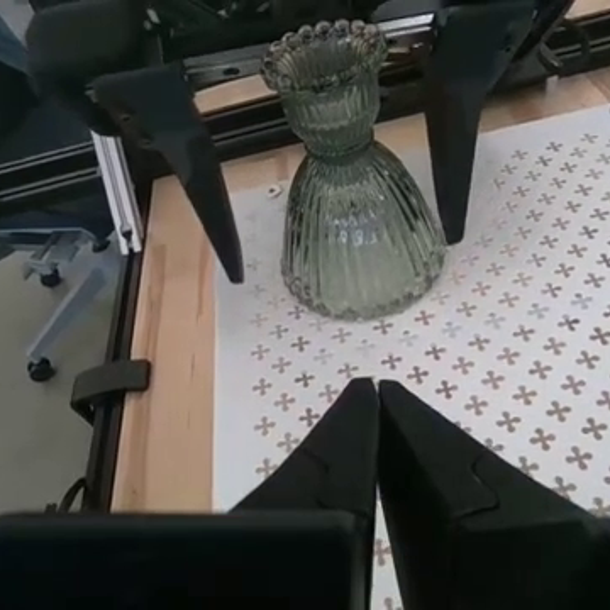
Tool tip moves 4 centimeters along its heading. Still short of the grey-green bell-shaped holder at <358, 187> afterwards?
yes
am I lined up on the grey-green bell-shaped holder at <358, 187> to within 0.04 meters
yes
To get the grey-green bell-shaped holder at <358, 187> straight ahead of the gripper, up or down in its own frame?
up
